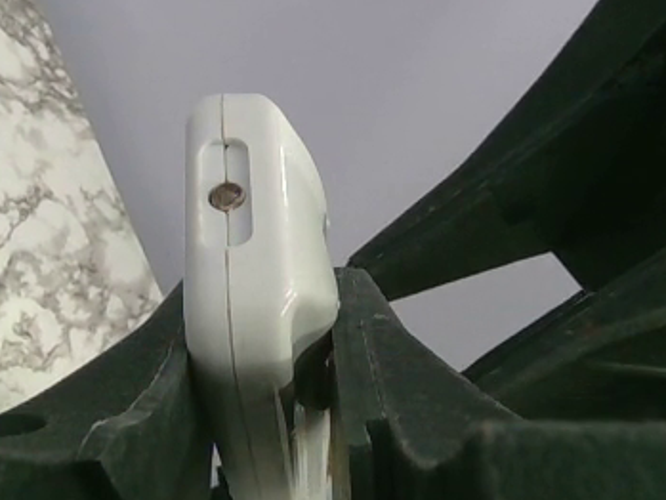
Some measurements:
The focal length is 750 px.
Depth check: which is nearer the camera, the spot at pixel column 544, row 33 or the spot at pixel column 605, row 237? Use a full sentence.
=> Of the spot at pixel column 544, row 33 and the spot at pixel column 605, row 237, the one in front from the camera's view is the spot at pixel column 605, row 237.
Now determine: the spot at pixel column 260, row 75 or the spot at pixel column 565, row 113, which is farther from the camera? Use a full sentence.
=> Of the two, the spot at pixel column 260, row 75 and the spot at pixel column 565, row 113, the farther is the spot at pixel column 260, row 75.
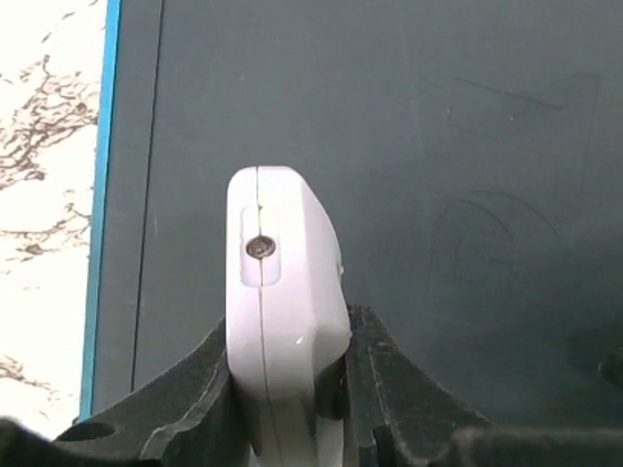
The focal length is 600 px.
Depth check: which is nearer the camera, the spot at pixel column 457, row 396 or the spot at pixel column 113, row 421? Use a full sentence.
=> Of the spot at pixel column 457, row 396 and the spot at pixel column 113, row 421, the one in front from the camera's view is the spot at pixel column 113, row 421.
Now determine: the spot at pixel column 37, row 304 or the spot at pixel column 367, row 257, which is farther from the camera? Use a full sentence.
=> Of the two, the spot at pixel column 37, row 304 and the spot at pixel column 367, row 257, the farther is the spot at pixel column 37, row 304.
